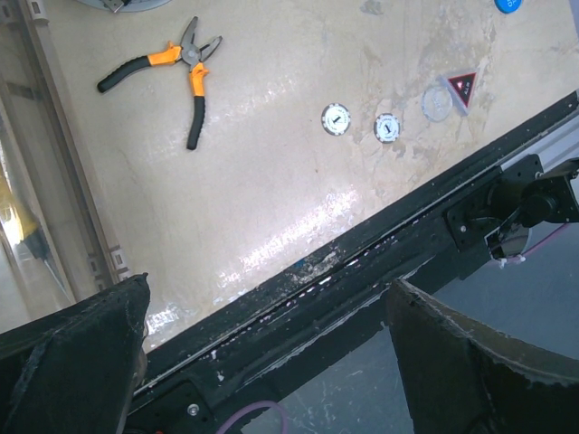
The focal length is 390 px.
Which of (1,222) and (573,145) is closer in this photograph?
(1,222)

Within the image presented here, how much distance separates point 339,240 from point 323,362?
0.165 m

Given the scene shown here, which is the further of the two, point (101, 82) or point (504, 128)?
point (504, 128)

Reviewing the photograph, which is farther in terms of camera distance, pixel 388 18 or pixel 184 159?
pixel 388 18

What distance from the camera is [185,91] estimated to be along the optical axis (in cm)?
43.5

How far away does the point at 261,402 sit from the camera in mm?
481

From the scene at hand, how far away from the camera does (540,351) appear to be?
0.082 meters

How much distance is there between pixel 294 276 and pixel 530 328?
441 mm

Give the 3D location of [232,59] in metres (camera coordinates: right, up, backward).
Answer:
(-0.066, 0.183, -0.450)

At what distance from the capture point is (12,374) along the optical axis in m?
0.072

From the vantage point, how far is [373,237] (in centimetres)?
53.8

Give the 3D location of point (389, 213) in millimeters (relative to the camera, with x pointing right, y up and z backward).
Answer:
(140, 4, -544)

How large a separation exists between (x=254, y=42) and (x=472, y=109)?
0.338 m

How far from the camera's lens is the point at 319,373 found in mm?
519

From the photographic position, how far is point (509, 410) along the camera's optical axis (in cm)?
6.7

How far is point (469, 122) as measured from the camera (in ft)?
1.887

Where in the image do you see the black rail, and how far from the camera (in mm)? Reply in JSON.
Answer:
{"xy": [370, 262], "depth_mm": 536}

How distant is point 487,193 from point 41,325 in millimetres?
614
